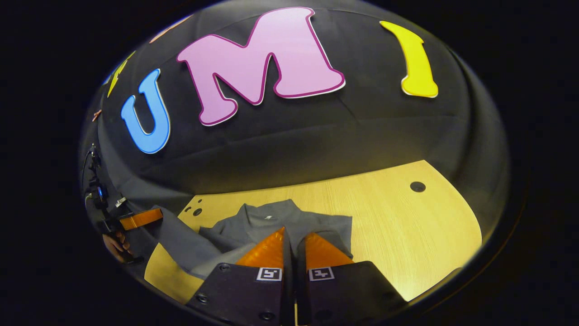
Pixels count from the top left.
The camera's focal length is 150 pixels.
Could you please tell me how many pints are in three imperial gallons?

There are 24 pints in three imperial gallons.

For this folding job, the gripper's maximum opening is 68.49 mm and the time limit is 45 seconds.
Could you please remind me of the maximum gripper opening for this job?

68.49 mm

Guess how far the spot at (x=199, y=120) is from the lens. No need to be exact.

Looks like 31 cm.

What's the camera depth reading for the spot at (x=407, y=218)? No need to be exact.

Roughly 25 cm.

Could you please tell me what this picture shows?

A fisheye view from a gripper shows a dark grey shirt on a light wooden table, with large colourful letters on a black backdrop behind it.

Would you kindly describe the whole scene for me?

A dark grey collared garment lies on a light wood table, with the gripper's two orange-tipped fingers in front of it. Behind the table is a black cloth backdrop with large letters in blue, pink and yellow. The fisheye lens leaves the corners of the picture black.

For this image, is the camera closer to the spot at (x=367, y=81) or not, when compared with the shirt at pixel (x=272, y=219)?

Yes.

